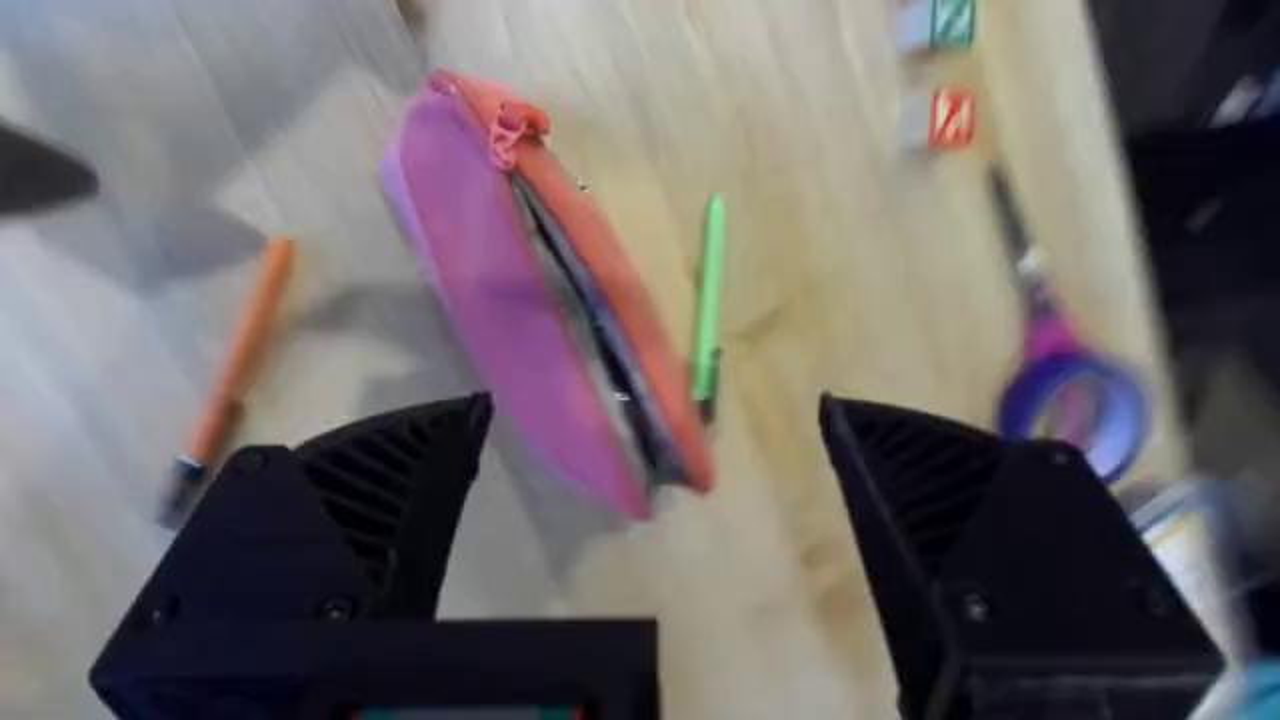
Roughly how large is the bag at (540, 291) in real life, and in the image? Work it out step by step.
True size ≈ 20.4 cm
Endpoints: (428, 86), (647, 488)
Size in the image = √((647 − 428)² + (488 − 86)²) = 458 px
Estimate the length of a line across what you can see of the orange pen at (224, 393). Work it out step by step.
True size ≈ 14.4 cm
Endpoints: (171, 524), (288, 239)
Size in the image = √((288 − 171)² + (524 − 239)²) = 308 px
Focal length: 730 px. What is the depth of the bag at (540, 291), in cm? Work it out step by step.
Distance = focal length × true size / size in the image = 730 × 20.4 / 458 = 32.5 cm
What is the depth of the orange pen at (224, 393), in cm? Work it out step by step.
Distance = focal length × true size / size in the image = 730 × 14.4 / 308 = 34.1 cm
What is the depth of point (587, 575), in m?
0.414
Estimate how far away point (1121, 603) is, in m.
0.125
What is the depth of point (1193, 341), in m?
1.733
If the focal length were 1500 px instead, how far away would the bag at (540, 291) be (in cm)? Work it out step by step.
Distance = focal length × true size / size in the image = 1500 × 20.4 / 458 = 66.8 cm
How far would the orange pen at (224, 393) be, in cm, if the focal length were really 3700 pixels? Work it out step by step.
Distance = focal length × true size / size in the image = 3700 × 14.4 / 308 = 173.0 cm
